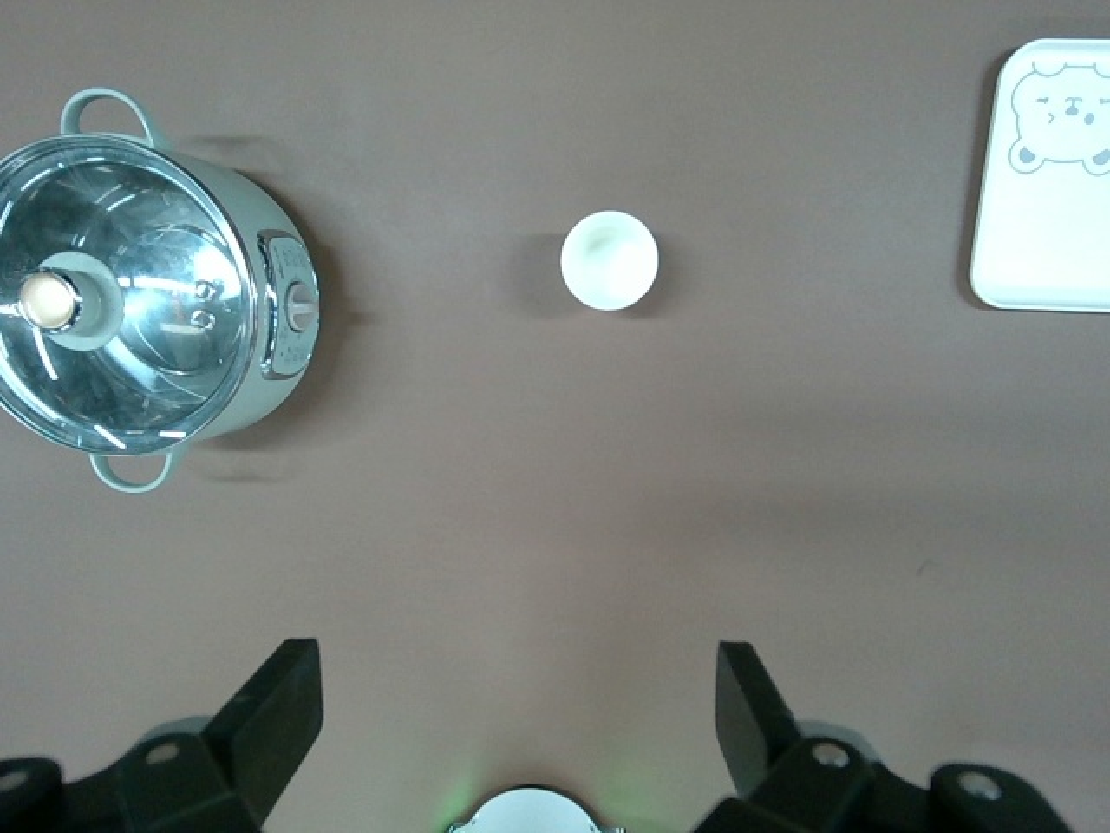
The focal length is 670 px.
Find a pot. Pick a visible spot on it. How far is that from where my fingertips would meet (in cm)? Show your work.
Where the fingertips would meet: at (518, 678), depth ≈ 16.4 cm
Pot: at (160, 294), depth ≈ 58.1 cm
Forward = object depth − fingertip depth = 58.1 − 16.4 = 41.7 cm
Right of the fingertips ≈ -33.8 cm
Down from the fingertips ≈ -17.5 cm
Total distance = √(forward² + right² + down²) = √(41.7² + (-33.8)² + (-17.5)²) = 56.5 cm
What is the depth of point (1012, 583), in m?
0.648
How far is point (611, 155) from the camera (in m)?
0.599
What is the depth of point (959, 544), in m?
0.643
